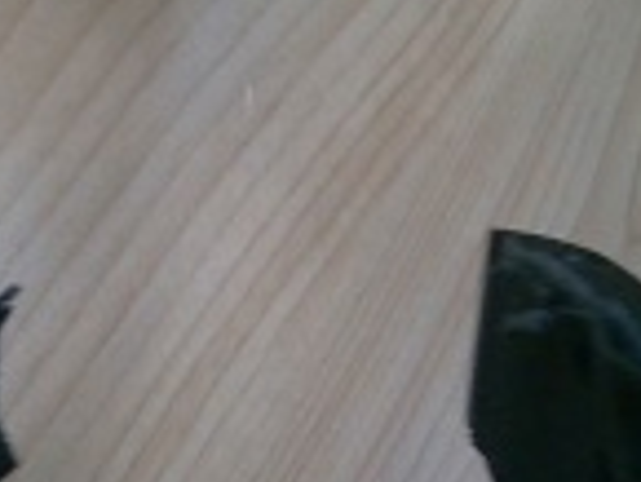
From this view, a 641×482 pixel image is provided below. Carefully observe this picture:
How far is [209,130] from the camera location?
0.179 meters

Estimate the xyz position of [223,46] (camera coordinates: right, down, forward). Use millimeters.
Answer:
(-19, -37, 187)

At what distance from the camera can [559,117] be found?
210 mm

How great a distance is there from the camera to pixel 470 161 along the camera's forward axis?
19.8 cm

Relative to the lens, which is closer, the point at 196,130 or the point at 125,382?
the point at 125,382

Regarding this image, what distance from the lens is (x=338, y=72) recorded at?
194 millimetres

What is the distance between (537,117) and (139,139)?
8.4cm

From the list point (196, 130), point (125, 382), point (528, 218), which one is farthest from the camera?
point (528, 218)

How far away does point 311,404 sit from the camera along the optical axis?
0.167 metres

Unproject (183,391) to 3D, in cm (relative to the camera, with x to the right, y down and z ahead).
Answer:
(-2.3, 2.5, 15.9)

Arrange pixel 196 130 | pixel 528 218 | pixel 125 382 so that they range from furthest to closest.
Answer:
pixel 528 218, pixel 196 130, pixel 125 382

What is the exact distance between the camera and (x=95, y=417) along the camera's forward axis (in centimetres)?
15.2

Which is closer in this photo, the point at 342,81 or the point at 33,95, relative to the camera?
the point at 33,95

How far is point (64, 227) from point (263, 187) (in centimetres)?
3.8

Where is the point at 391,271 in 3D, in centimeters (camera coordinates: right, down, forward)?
(1.2, 0.6, 18.2)

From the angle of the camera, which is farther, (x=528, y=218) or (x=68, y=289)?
(x=528, y=218)

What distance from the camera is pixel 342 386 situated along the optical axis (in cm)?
17.0

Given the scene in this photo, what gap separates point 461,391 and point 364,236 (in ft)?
0.108

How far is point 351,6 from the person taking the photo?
0.201 m

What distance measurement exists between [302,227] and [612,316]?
0.096 meters

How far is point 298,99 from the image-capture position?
18.8 centimetres

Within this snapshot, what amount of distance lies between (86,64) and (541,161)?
3.66 inches
